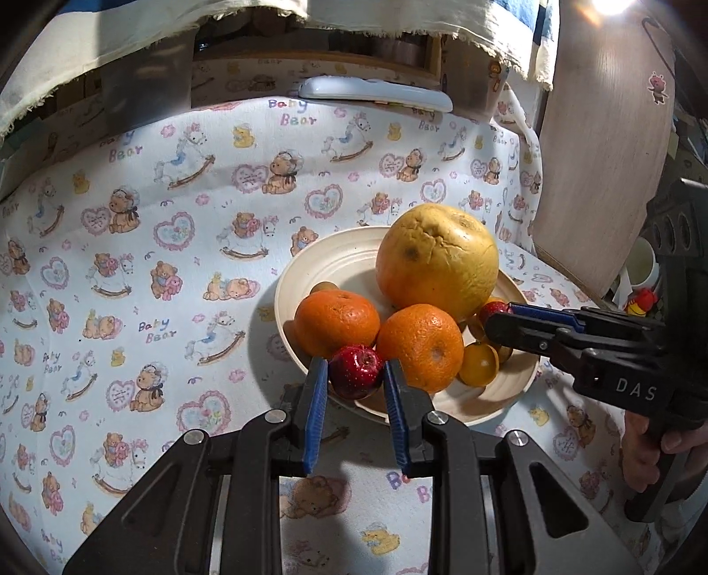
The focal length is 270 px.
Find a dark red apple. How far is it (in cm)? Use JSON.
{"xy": [355, 366], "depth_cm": 11.8}
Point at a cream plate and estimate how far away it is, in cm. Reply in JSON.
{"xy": [343, 258], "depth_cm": 23.2}
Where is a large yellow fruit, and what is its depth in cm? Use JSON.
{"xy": [438, 258], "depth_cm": 15.2}
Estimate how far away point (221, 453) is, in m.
0.064
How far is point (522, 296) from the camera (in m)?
0.197
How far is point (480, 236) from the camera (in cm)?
15.9
